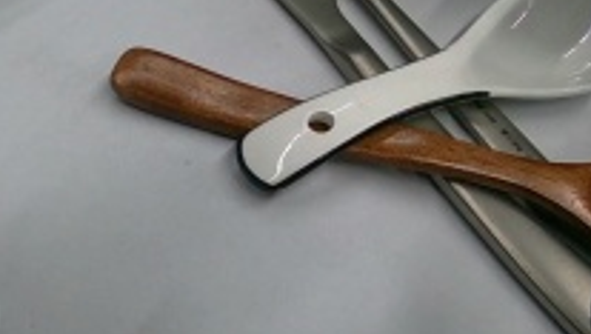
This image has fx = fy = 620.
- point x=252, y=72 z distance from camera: 0.176 metres
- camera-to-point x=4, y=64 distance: 0.161 metres
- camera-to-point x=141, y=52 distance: 0.160 metres
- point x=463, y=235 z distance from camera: 0.155 metres
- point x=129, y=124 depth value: 0.157 metres
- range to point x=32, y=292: 0.125 metres
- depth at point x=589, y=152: 0.183 metres
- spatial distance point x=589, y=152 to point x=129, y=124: 0.128 metres
